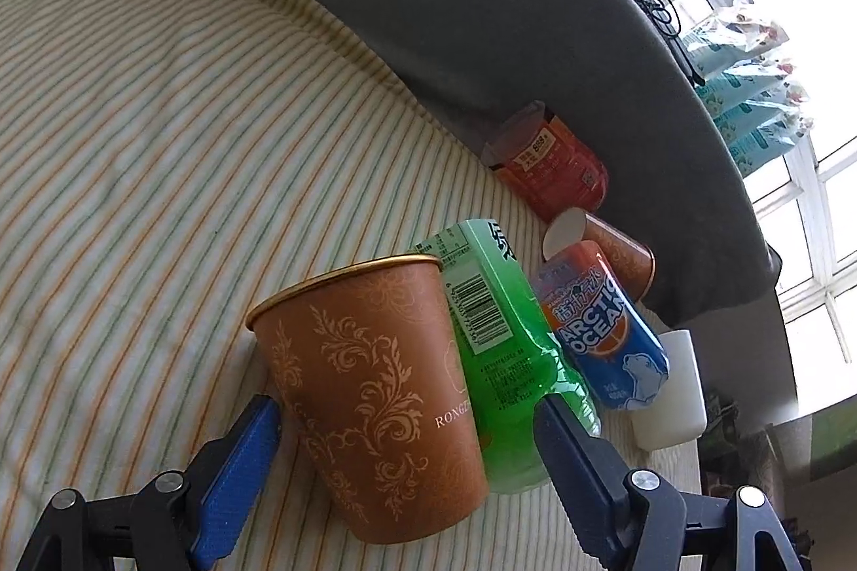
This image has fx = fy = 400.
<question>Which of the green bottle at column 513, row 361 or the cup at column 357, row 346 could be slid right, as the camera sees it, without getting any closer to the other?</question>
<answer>the green bottle</answer>
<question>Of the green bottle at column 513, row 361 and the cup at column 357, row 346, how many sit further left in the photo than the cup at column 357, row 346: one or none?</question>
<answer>none</answer>
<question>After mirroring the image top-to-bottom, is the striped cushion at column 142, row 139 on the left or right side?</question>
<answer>left</answer>
